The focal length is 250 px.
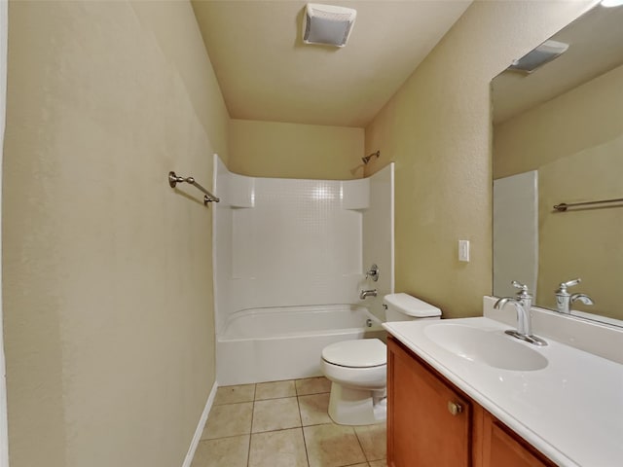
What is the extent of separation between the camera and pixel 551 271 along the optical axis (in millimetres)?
979

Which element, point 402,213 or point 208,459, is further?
point 402,213

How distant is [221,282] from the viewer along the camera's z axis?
2117mm

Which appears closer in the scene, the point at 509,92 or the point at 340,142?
the point at 509,92

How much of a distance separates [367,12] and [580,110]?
110 centimetres

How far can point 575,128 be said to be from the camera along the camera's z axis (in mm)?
907

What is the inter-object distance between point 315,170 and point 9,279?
2.68 meters

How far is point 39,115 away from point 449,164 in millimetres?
1670

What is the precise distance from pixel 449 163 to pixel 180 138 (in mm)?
1475

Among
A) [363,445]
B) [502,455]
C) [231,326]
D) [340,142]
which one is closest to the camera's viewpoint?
[502,455]

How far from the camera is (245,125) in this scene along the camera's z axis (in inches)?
107

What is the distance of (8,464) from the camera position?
0.38 m

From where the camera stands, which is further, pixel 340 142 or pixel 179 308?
pixel 340 142

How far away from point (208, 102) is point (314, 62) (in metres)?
0.81

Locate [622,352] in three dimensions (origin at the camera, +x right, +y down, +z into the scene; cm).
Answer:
(94, 36, 75)

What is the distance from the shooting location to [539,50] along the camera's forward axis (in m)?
1.01

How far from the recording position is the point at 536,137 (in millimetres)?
1042

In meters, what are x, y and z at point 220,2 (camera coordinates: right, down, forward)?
(-0.48, -1.21, 1.29)

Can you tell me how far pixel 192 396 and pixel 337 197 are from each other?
85.8 inches

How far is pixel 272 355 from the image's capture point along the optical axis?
78.8 inches

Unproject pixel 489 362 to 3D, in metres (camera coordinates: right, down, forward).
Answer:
(0.71, 0.51, 0.98)

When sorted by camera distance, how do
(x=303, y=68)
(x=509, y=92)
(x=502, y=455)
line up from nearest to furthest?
(x=502, y=455) < (x=509, y=92) < (x=303, y=68)

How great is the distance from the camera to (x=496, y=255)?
118 cm
